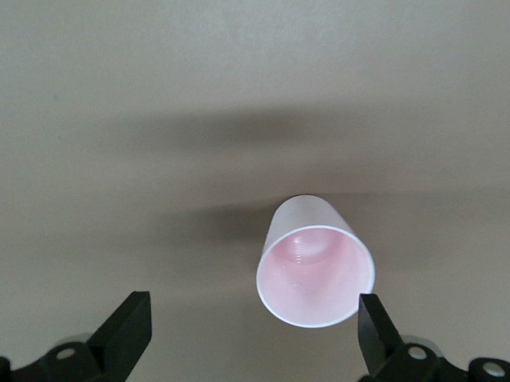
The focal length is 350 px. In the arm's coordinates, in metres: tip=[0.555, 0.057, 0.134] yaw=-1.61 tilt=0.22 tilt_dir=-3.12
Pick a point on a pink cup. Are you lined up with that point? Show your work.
Pink cup: pixel (315, 269)
Where the gripper would land: (263, 191)
Offset right in the picture ~ 0.041 m
Offset up in the picture ~ -0.061 m
Picture right, in the arm's axes = (cos(yaw), sin(yaw)) = (cos(-1.61), sin(-1.61)) = (-0.039, -0.999)
Picture up, in the arm's axes = (-sin(yaw), cos(yaw)) = (0.999, -0.039)
Move = offset right * picture right + offset up * picture up = 0.041 * (-0.039, -0.999) + (-0.061) * (0.999, -0.039) = (-0.063, -0.039) m
Goal = tip + move = (0.555, 0.057) + (-0.063, -0.039) = (0.492, 0.018) m
Distance to move = sqrt((-0.063)**2 + (-0.039)**2) = 0.074 m
Lined up (within 0.02 m)? 0.074 >= 0.02, so no
